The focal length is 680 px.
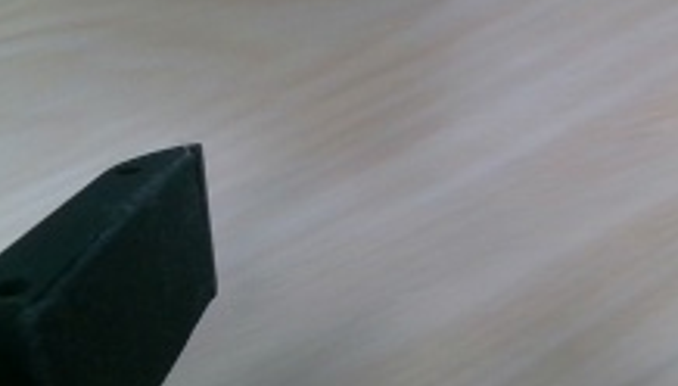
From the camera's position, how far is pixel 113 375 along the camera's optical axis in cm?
7.7

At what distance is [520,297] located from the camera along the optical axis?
0.129 metres

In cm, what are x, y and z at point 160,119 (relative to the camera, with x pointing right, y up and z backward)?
(-3.6, 1.5, -14.7)

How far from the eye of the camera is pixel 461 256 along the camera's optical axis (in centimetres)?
13.2

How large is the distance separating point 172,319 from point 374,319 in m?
0.047

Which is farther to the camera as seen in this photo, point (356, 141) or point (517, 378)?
point (356, 141)

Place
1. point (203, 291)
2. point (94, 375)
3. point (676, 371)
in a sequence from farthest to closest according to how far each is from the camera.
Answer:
point (676, 371) > point (203, 291) > point (94, 375)

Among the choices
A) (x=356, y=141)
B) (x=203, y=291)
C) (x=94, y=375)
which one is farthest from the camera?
(x=356, y=141)

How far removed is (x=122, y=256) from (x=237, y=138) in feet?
0.229

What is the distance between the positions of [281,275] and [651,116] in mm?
89

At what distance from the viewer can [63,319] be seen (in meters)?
0.068

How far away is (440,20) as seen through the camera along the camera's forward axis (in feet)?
0.518

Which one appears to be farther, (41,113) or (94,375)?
(41,113)

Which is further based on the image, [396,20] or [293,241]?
[396,20]

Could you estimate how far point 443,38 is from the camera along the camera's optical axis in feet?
0.510

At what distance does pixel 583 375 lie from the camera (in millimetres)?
122

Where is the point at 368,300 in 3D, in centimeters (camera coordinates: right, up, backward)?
(0.6, -2.0, -12.9)

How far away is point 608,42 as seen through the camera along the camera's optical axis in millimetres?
154

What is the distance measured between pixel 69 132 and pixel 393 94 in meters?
0.066

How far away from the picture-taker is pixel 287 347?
0.126 meters

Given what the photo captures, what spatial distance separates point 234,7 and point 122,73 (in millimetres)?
29

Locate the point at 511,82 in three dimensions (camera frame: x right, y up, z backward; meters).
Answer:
(0.040, 0.025, -0.150)
